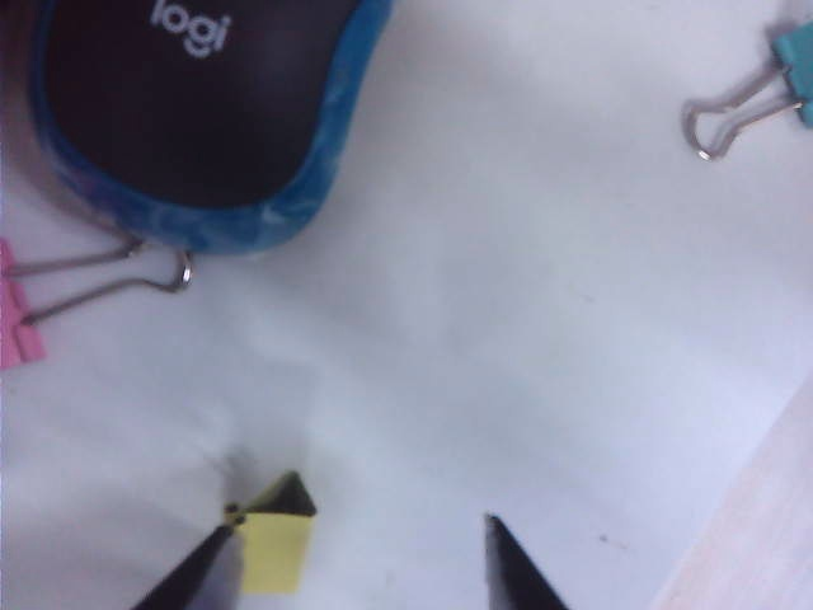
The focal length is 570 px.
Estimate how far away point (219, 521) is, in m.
0.128
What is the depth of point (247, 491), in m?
0.129
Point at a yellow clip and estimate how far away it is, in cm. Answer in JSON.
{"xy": [275, 540], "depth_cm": 10.9}
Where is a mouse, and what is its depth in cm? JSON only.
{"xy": [191, 115], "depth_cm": 9.2}
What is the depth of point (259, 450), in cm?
12.9
